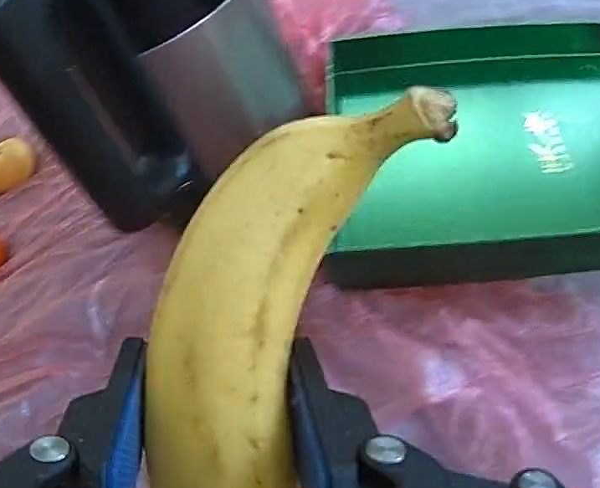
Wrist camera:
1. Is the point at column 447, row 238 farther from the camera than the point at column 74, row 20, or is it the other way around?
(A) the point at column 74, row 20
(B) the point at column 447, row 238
B
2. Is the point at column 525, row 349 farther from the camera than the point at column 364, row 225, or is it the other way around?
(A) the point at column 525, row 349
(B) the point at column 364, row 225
B
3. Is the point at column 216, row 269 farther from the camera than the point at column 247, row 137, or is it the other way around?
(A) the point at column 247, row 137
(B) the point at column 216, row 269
A
